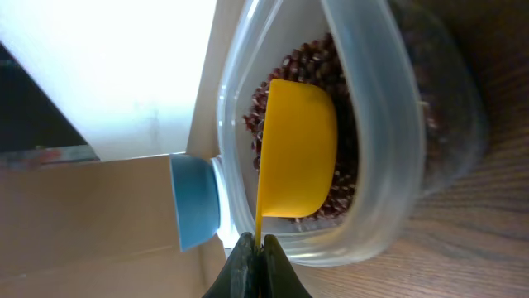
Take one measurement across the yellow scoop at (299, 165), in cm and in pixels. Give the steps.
Actual size ≈ 3.0 cm
Endpoints: (260, 161), (333, 170)
Apparent size = sqrt((333 - 260)^2 + (170 - 161)^2) = 74 px
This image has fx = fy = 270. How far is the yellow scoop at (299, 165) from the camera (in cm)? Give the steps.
Distance = focal length * actual size / apparent size = 270 * 3.0 / 74 = 10.9 cm
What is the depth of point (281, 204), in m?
0.102
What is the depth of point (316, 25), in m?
0.132
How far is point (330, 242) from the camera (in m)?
0.085
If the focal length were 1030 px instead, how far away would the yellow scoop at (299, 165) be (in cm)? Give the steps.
Distance = focal length * actual size / apparent size = 1030 * 3.0 / 74 = 41.8 cm
